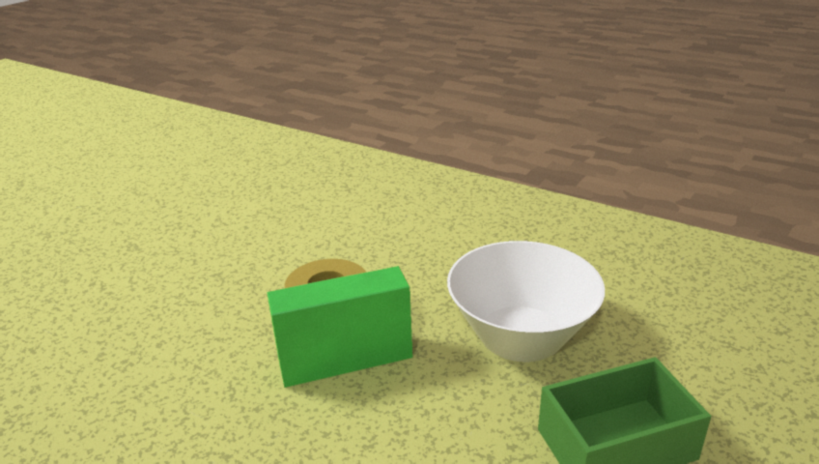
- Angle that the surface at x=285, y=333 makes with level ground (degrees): 90
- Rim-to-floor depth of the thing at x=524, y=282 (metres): 0.047
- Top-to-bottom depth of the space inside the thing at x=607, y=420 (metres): 0.035
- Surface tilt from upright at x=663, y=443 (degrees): 0
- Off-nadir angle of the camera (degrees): 59
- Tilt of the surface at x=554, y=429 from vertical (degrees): 0
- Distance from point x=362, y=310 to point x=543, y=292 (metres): 0.161
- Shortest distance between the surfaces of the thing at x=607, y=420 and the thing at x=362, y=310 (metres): 0.109
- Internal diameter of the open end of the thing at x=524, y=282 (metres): 0.112
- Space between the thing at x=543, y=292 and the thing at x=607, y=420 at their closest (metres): 0.036
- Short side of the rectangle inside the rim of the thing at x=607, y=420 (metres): 0.048
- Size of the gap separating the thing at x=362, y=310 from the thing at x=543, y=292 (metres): 0.031
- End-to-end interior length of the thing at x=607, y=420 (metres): 0.076
